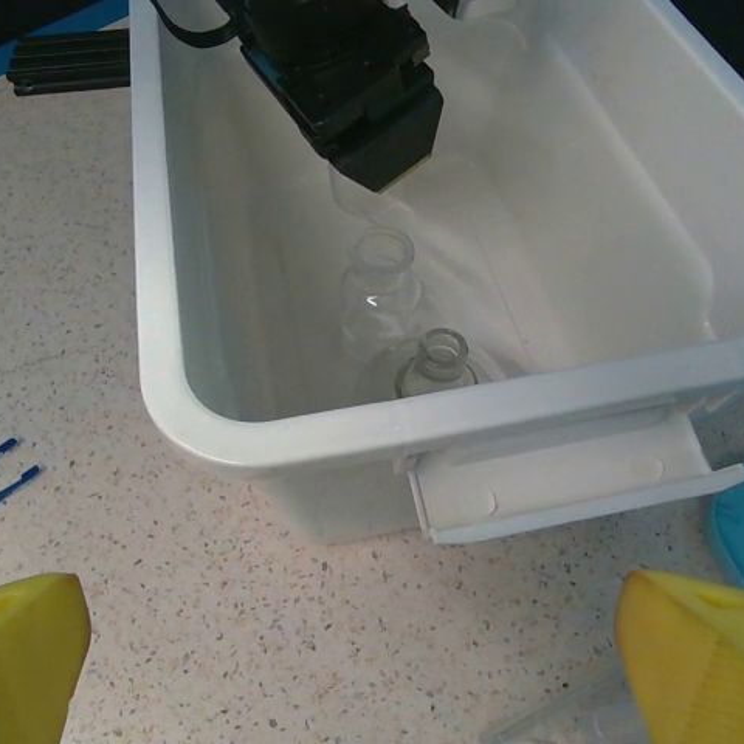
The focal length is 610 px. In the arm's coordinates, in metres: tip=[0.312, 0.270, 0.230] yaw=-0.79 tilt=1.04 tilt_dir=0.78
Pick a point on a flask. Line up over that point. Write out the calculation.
Flask: at (440, 360)
Going straight down, the gripper lands at: (350, 717)
Gap right in the picture ≈ 0.041 m
Gap up in the picture ≈ 0.132 m
Picture right, in the arm's axes = (cos(yaw), sin(yaw)) = (cos(-0.79), sin(-0.79)) = (0.704, -0.710)
Picture up, in the arm's axes = (-sin(yaw), cos(yaw)) = (0.710, 0.704)
Move = gap right × picture right + gap up × picture up = 0.041 × (0.704, -0.710) + 0.132 × (0.710, 0.704) = (0.123, 0.064) m
Target = tip + move = (0.312, 0.270) + (0.123, 0.064) = (0.435, 0.334) m
Length of the move = √(0.123² + 0.064²) = 0.139 m
Lined up already (within 0.02 m)? 0.139 ≥ 0.02, so no
